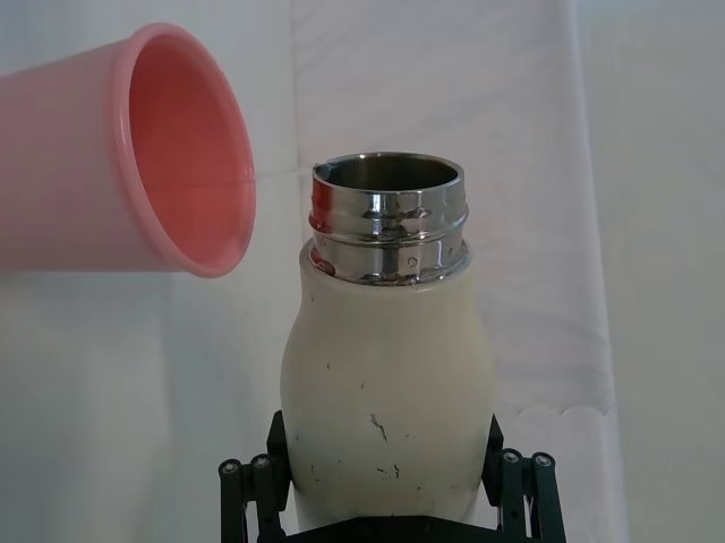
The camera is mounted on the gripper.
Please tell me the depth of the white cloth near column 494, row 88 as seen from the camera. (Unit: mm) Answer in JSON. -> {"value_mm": 427}
